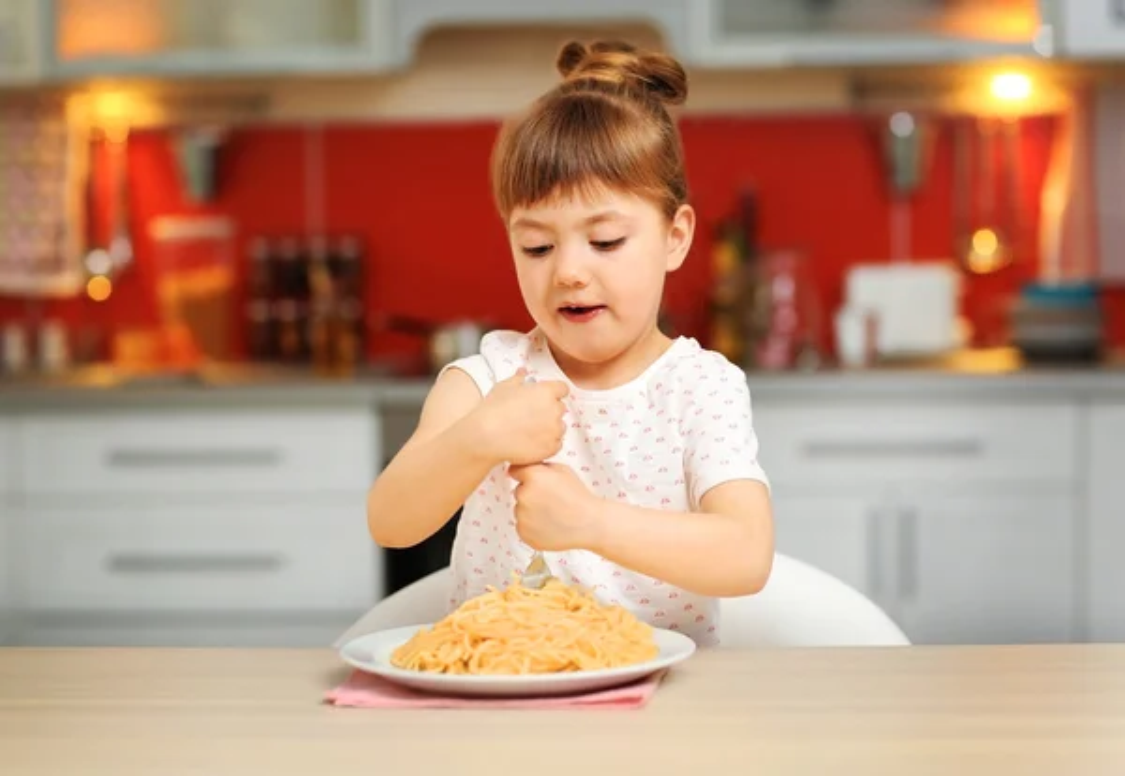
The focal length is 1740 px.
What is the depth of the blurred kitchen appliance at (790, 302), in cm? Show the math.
Endpoints: (783, 249), (787, 369)
Physical size ≈ 24.8 cm
Size in the image = √((787 − 783)² + (369 − 249)²) = 120 px
Depth = focal length × physical size ÷ size in the image = 1740 × 24.8 ÷ 120 = 359.6 cm
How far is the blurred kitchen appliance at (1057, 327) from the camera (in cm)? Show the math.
Endpoints: (1012, 321), (1102, 321)
Physical size ≈ 17.5 cm
Size in the image = 1102 − 1012 = 90 px
Depth = focal length × physical size ÷ size in the image = 1740 × 17.5 ÷ 90 = 338.3 cm
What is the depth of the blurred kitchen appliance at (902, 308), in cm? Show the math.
Endpoints: (836, 326), (967, 326)
Physical size ≈ 26.7 cm
Size in the image = 967 − 836 = 131 px
Depth = focal length × physical size ÷ size in the image = 1740 × 26.7 ÷ 131 = 354.6 cm
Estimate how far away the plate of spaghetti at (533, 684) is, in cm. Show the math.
Endpoints: (338, 655), (686, 659)
Physical size ≈ 22.5 cm
Size in the image = √((686 − 338)² + (659 − 655)²) = 348 px
Depth = focal length × physical size ÷ size in the image = 1740 × 22.5 ÷ 348 = 112.5 cm
